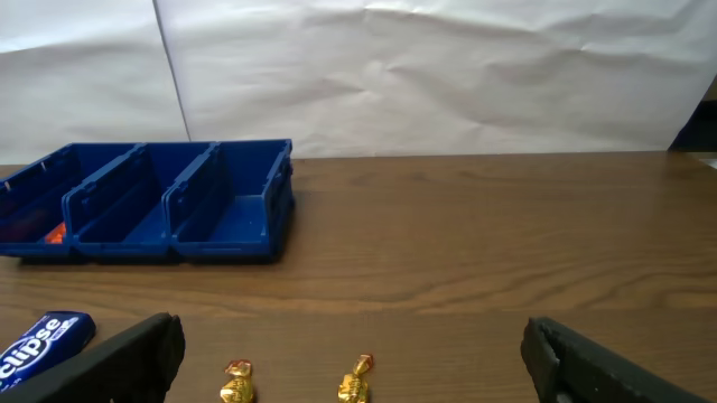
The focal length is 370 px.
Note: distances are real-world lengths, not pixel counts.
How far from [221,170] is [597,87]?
0.562m

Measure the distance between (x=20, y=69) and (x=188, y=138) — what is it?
25.2 centimetres

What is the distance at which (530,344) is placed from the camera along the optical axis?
0.320ft

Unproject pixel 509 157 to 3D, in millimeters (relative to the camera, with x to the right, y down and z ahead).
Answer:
(253, -79, 607)

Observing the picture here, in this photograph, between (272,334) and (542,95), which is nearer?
(272,334)

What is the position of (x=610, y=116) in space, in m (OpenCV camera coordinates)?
(0.402, -0.140, 0.577)

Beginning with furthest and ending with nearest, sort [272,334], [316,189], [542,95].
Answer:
[542,95]
[316,189]
[272,334]

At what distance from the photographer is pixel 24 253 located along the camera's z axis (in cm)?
36.9

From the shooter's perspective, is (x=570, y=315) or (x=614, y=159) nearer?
(x=570, y=315)

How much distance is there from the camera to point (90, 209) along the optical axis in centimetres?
37.5

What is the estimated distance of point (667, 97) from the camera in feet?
1.843

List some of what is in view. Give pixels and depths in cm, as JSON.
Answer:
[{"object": "gold candies", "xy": [355, 380], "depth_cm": 25.3}, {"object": "white sheet", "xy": [449, 67], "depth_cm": 53.9}]

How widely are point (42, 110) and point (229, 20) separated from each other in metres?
0.346

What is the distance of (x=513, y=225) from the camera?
1.420 feet

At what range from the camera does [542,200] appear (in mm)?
481

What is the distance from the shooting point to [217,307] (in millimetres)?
331

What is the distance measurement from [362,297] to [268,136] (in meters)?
0.357

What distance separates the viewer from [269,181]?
0.366 meters
